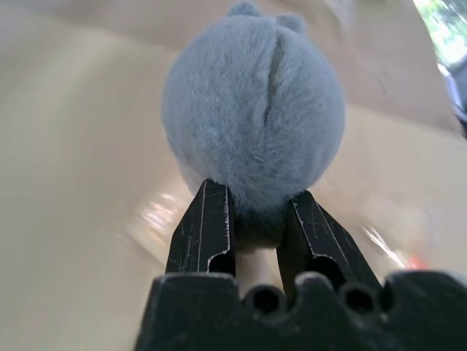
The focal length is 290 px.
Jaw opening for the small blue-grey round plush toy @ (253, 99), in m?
0.054

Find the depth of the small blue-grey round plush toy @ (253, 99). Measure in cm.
7.6

